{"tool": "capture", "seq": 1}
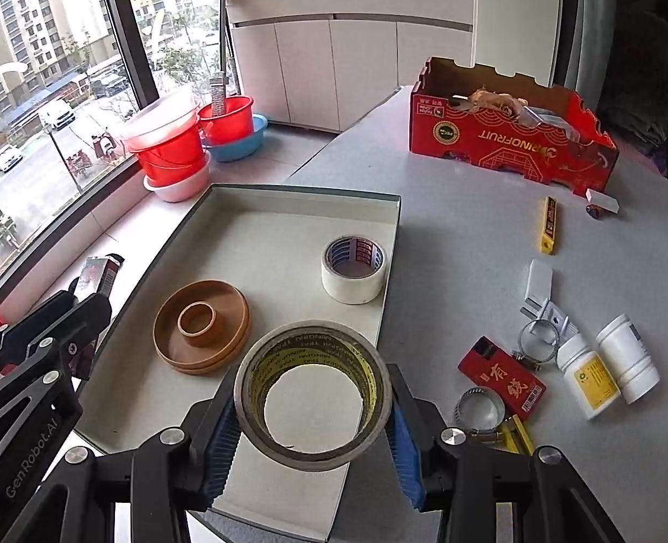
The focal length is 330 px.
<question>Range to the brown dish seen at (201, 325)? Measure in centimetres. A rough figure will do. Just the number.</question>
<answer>25</answer>
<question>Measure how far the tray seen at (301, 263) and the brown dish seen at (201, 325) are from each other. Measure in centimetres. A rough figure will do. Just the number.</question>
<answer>11</answer>
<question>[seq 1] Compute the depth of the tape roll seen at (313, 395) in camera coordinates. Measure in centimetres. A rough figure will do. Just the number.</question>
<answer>22</answer>
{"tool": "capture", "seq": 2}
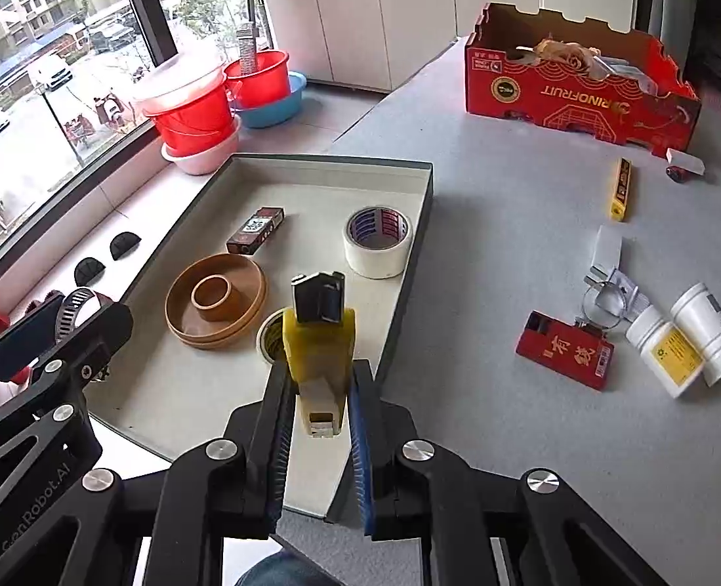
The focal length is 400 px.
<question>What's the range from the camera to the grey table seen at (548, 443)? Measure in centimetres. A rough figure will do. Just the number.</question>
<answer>22</answer>
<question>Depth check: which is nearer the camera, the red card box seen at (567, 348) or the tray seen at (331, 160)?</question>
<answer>red card box</answer>
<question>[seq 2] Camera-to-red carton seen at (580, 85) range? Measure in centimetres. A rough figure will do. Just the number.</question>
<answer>35</answer>
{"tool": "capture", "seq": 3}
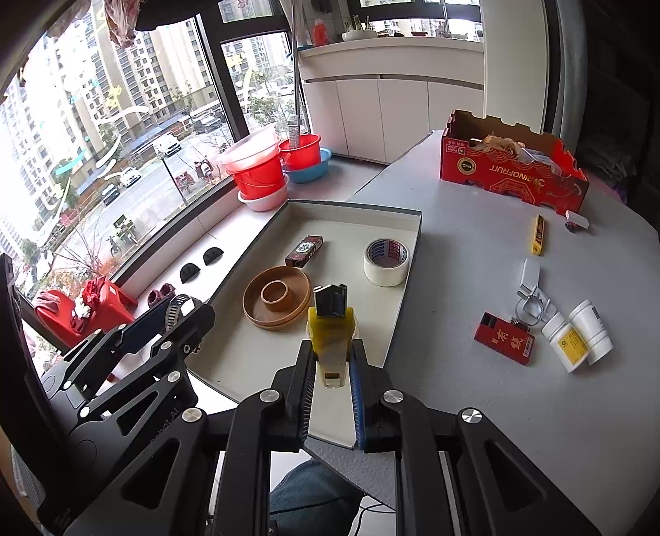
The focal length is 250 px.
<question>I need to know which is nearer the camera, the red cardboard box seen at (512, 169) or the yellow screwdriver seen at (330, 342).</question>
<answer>yellow screwdriver</answer>
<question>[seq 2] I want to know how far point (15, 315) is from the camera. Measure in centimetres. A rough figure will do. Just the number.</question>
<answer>109</answer>
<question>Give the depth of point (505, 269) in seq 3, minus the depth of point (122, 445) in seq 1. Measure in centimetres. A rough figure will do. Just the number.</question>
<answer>8</answer>
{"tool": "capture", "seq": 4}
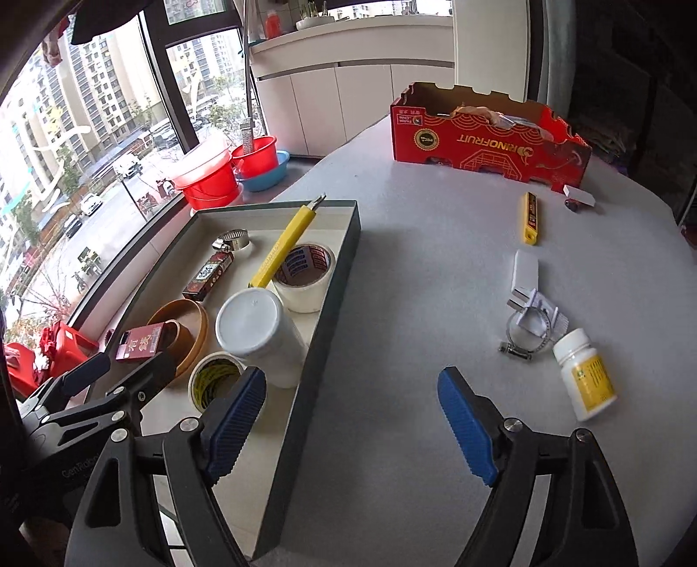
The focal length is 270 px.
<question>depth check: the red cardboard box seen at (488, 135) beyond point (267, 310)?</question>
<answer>Yes.</answer>
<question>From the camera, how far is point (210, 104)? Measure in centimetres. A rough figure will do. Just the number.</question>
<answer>111</answer>
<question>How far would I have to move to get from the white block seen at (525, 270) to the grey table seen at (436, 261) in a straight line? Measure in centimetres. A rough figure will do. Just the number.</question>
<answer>8</answer>
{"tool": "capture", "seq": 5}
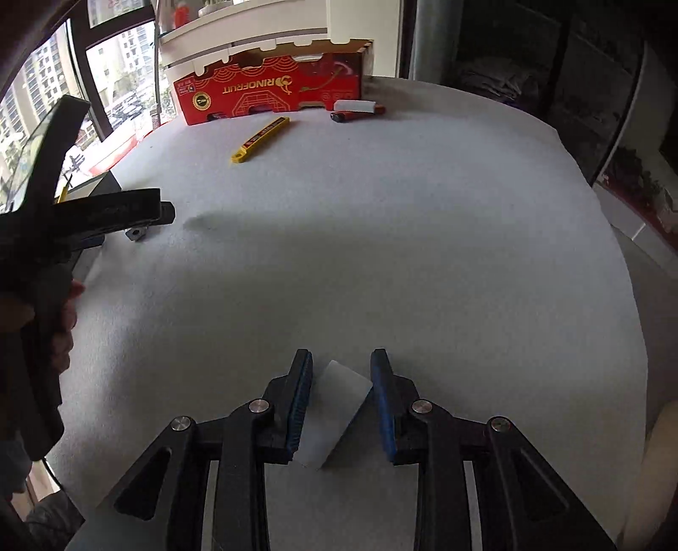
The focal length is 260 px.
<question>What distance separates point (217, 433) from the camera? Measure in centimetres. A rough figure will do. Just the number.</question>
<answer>7</answer>
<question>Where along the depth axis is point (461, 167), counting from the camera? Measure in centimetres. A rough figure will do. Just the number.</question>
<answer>22</answer>
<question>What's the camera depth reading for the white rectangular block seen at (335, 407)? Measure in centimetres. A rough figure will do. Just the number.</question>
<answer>11</answer>
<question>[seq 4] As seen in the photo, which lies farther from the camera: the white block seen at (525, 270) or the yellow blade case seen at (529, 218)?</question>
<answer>yellow blade case</answer>
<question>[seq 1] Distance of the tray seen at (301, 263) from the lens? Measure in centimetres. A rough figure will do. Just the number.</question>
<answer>30</answer>
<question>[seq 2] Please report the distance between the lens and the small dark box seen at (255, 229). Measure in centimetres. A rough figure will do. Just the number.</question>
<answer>32</answer>
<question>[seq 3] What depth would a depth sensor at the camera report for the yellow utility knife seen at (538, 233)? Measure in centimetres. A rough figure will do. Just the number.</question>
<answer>29</answer>
